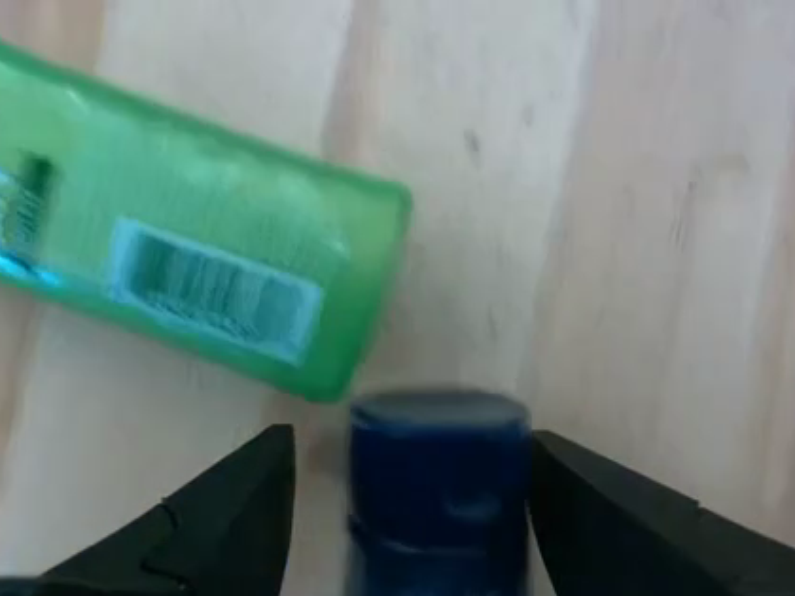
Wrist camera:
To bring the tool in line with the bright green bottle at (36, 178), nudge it left.
